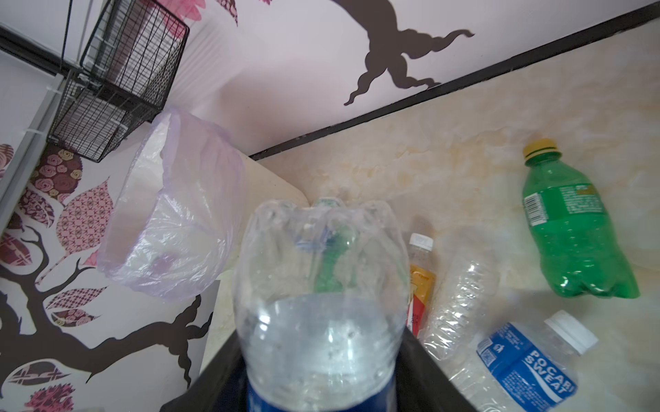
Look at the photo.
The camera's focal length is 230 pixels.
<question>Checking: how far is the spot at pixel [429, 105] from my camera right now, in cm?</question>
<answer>Roughly 42.5 cm.</answer>
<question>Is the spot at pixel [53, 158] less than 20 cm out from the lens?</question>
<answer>No</answer>
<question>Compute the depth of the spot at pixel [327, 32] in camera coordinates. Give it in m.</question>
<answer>Its depth is about 0.399 m.</answer>
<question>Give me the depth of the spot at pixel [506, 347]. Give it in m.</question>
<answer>Approximately 0.228 m.</answer>
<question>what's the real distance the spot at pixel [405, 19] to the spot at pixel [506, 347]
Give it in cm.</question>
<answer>Roughly 42.8 cm.</answer>
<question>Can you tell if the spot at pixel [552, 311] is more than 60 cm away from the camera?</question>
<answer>No</answer>
